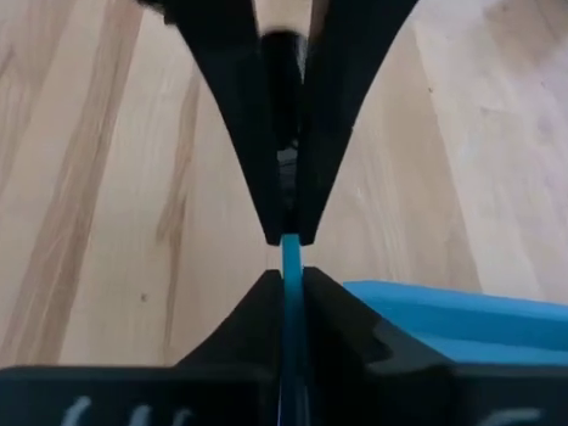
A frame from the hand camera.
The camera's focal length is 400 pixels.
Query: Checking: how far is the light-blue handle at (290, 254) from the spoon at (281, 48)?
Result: approx. 0.051 m
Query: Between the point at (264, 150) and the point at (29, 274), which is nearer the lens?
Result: the point at (264, 150)
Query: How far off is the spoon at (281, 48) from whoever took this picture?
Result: approx. 0.092 m
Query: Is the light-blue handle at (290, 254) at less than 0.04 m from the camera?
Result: no
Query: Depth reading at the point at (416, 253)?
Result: approx. 0.252 m
